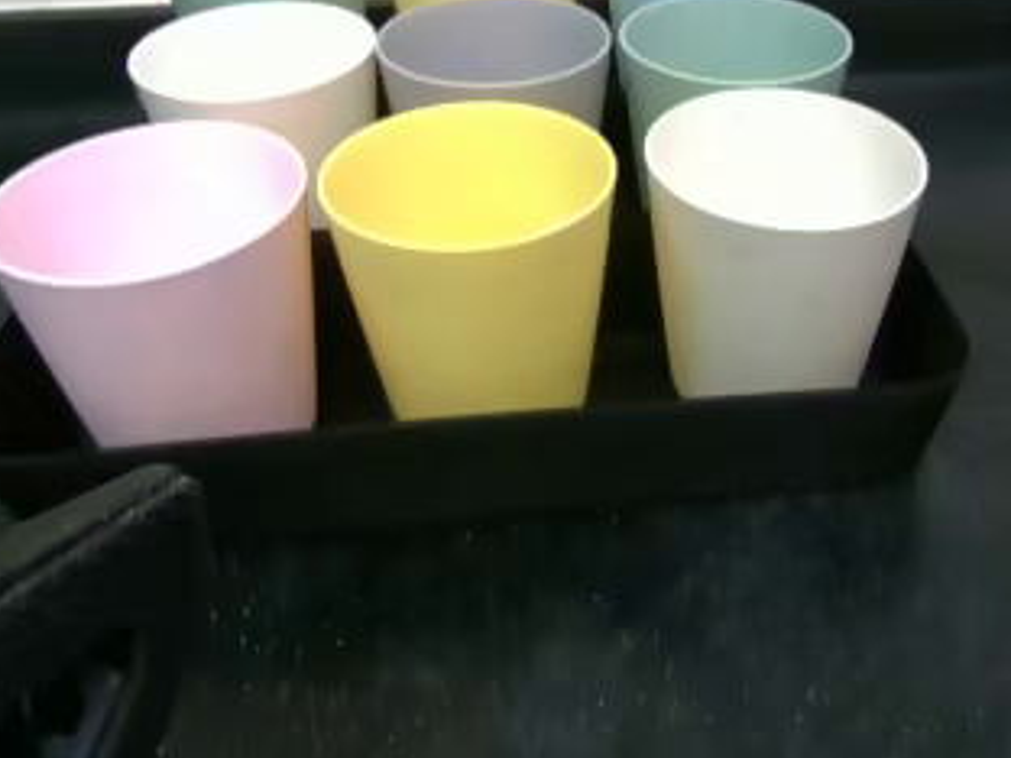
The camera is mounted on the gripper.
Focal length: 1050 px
[request] Is it wrong to say that the pink cup at [157, 276] sits right of the yellow cup at [474, 254] from the camera's point of view?
[reply] yes
[request] Suppose the pink cup at [157, 276] is moved to where the yellow cup at [474, 254] now sits. Which way does it go in the image, right or left?
[reply] right
